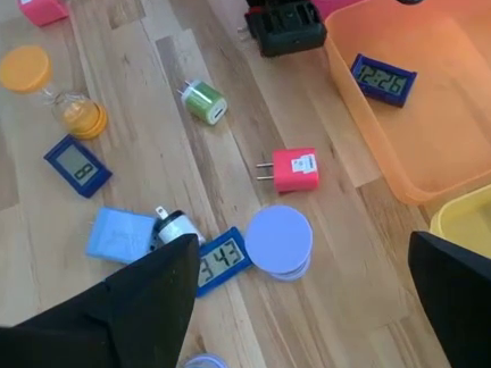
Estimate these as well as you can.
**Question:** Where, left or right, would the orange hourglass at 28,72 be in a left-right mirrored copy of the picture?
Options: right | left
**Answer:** right

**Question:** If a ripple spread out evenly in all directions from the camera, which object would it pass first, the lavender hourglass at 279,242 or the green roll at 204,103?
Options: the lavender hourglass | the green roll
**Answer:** the lavender hourglass

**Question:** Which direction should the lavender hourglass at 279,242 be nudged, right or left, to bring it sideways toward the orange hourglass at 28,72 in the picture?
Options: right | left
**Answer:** left

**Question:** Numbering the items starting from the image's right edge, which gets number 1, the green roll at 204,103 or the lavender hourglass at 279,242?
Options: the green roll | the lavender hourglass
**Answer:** the lavender hourglass

